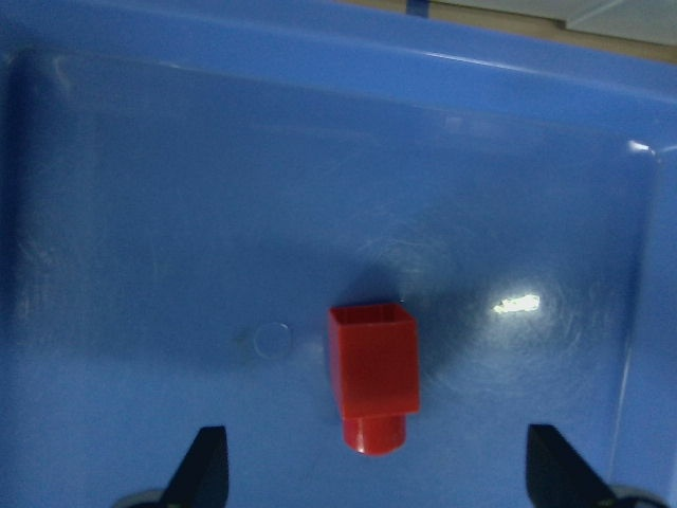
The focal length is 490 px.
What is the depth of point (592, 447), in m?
0.24
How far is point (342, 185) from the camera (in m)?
0.21
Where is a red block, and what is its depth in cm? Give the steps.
Pixel: (372, 338)
Edge pixels: (372, 305), (377, 454)
Span in pixels = √((377 - 372)² + (454 - 305)²) = 149 px
Actual span ≈ 6.0 cm
Distance from the camera = focal length × actual span / span in pixels = 490 × 6.0 / 149 = 19.7 cm
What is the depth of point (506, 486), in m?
0.24
